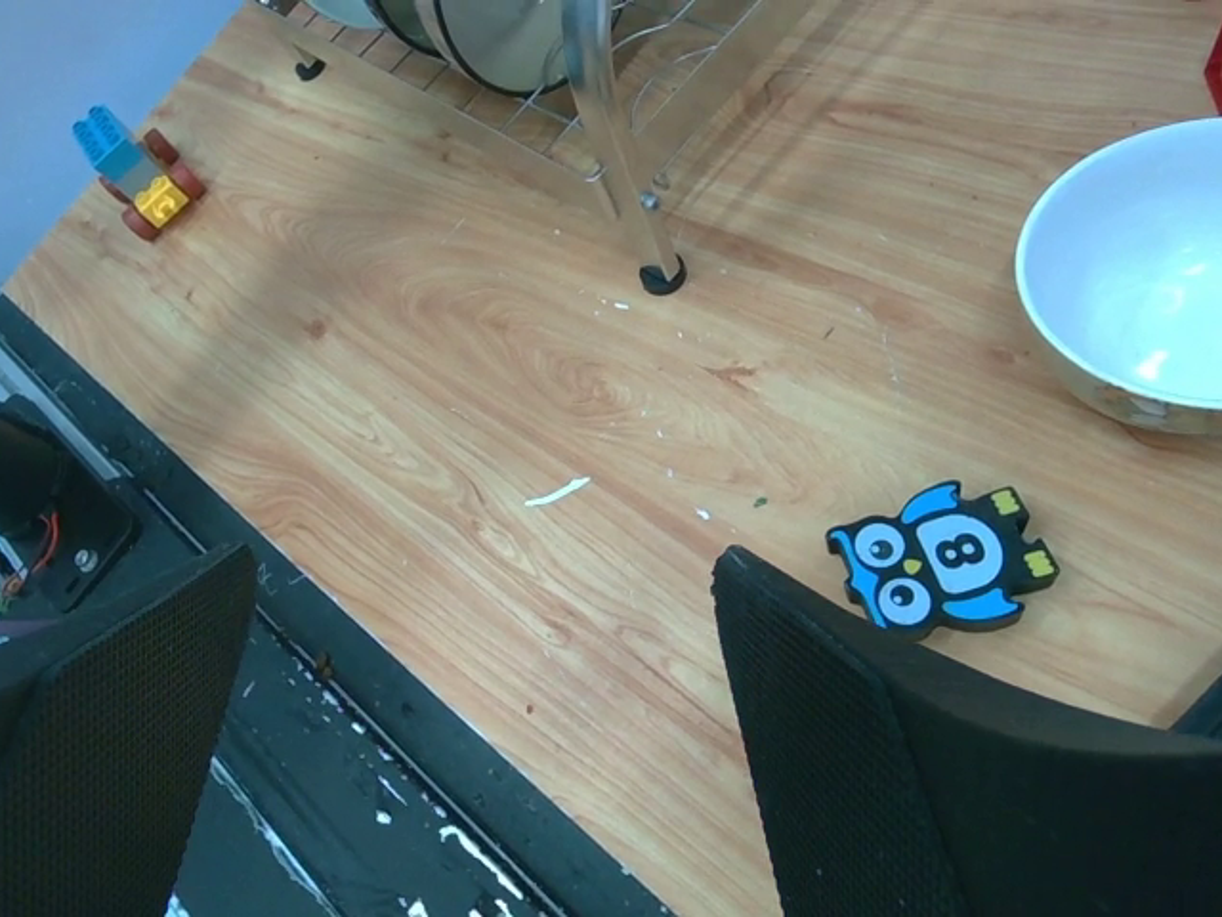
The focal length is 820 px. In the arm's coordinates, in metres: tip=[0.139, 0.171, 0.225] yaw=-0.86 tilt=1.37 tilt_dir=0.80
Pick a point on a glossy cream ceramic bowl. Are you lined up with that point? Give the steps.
Glossy cream ceramic bowl: at (1177, 234)
Where the gripper would land, going straight down: (710, 738)
Offset right in the image ≈ 0.200 m
Offset up in the image ≈ 0.166 m
Image right, in the arm's axes = (cos(yaw), sin(yaw)) = (cos(-0.86), sin(-0.86)) = (0.652, -0.758)
Image up, in the arm's axes = (-sin(yaw), cos(yaw)) = (0.758, 0.652)
Move = offset right × image right + offset up × image up = 0.200 × (0.652, -0.758) + 0.166 × (0.758, 0.652) = (0.256, -0.043) m
New position = tip + move = (0.139, 0.171) + (0.256, -0.043) = (0.395, 0.128) m
Distance to move = √(0.256² + (-0.043)²) = 0.260 m
Lined up (within 0.02 m)? 0.260 ≥ 0.02, so no
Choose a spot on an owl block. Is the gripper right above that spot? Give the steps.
Owl block: at (946, 562)
Where the gripper would land, going straight down: (710, 738)
Offset right in the image ≈ 0.097 m
Offset up in the image ≈ 0.054 m
Image right, in the arm's axes = (cos(yaw), sin(yaw)) = (cos(-0.86), sin(-0.86)) = (0.652, -0.758)
Image up, in the arm's axes = (-sin(yaw), cos(yaw)) = (0.758, 0.652)
Move = offset right × image right + offset up × image up = 0.097 × (0.652, -0.758) + 0.054 × (0.758, 0.652) = (0.104, -0.038) m
New position = tip + move = (0.139, 0.171) + (0.104, -0.038) = (0.243, 0.133) m
Distance to move = √(0.104² + (-0.038)²) = 0.111 m
Lined up (within 0.02 m)? 0.111 ≥ 0.02, so no
